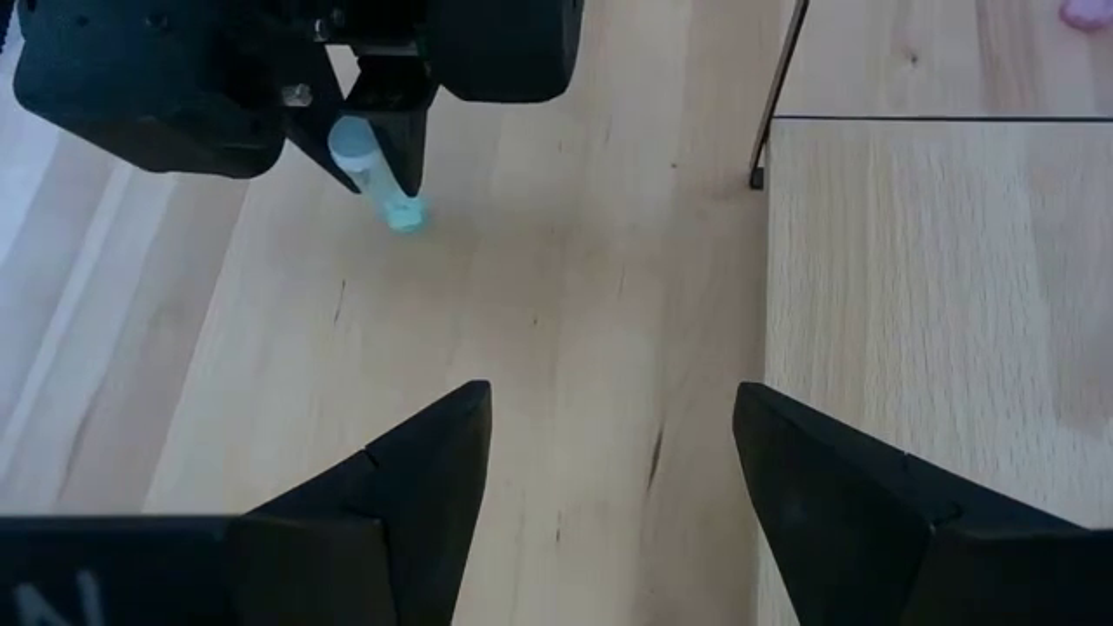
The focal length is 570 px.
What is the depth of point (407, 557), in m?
0.07
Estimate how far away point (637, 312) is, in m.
0.26
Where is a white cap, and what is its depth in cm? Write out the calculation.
Position in the image: (353, 145)
Endpoints: (340, 117), (364, 170)
Span in the image = √((364 − 340)² + (170 − 117)²) = 58 px
Physical span ≈ 2.5 cm
Distance from the camera = focal length × physical span ÷ span in the image = 570 × 2.5 ÷ 58 = 24.6 cm
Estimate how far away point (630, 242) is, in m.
0.27
